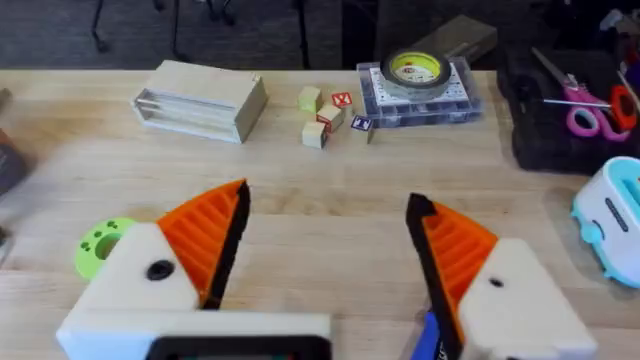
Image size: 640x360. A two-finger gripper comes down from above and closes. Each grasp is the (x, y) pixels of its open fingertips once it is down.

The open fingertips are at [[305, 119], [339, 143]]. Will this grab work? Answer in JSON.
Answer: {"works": true}

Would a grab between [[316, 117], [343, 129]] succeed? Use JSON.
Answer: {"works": true}

